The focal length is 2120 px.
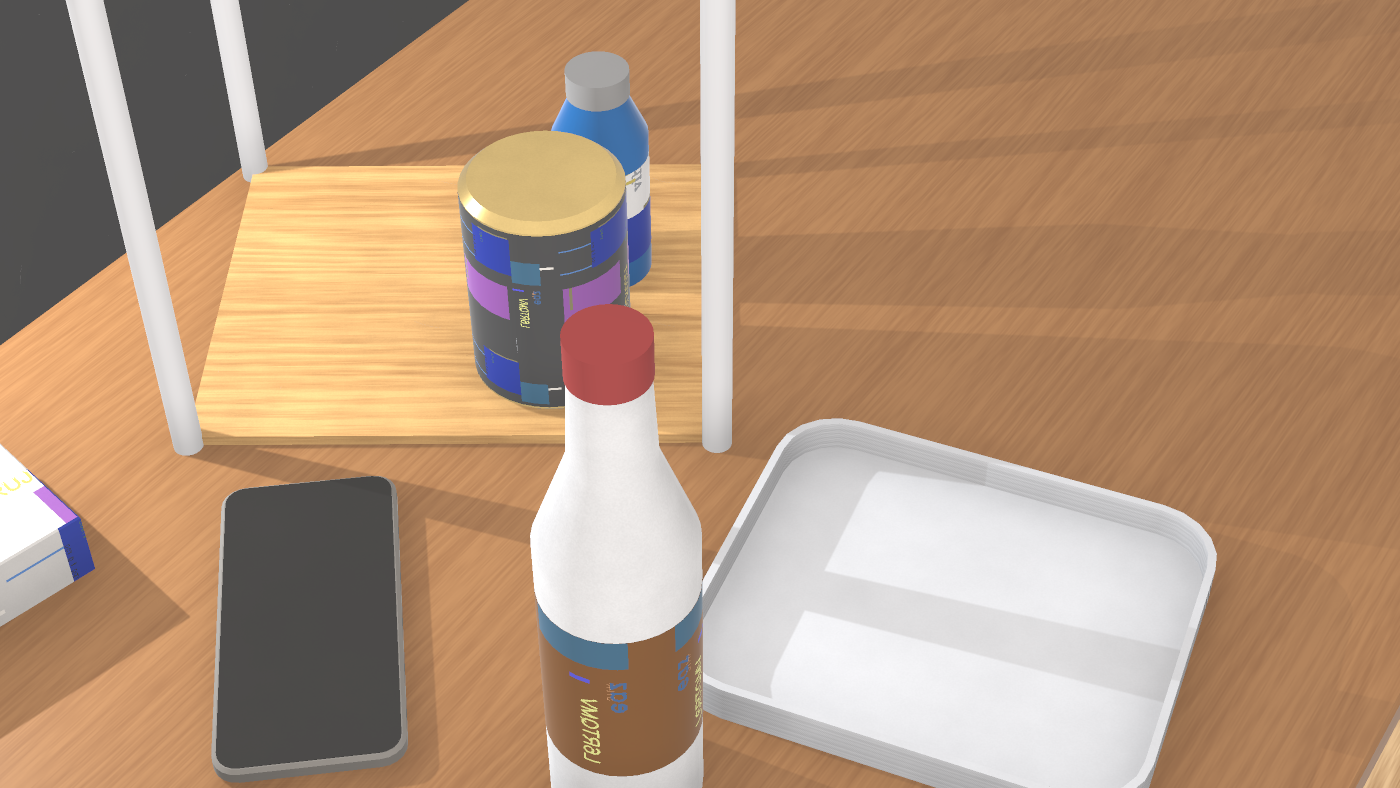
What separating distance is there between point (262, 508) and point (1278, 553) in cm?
44.3

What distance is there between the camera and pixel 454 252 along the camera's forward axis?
3.500 ft

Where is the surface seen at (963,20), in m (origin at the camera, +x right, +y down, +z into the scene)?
(0.153, -0.216, 1.229)

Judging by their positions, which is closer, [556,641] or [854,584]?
[556,641]

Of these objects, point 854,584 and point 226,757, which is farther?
point 854,584

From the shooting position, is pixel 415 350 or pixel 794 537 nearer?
pixel 794 537

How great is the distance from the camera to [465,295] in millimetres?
1042

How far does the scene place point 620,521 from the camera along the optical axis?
0.708 metres

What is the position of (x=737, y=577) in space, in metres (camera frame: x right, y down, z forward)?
(0.016, 0.078, 0.908)

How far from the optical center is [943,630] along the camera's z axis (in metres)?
0.886

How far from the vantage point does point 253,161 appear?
1.110 m

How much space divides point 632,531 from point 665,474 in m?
0.023

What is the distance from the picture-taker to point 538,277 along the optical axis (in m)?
0.923

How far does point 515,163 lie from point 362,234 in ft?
0.550

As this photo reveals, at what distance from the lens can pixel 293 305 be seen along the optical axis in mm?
1037

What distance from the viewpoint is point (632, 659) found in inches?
29.17

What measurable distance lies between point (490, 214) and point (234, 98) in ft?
0.777
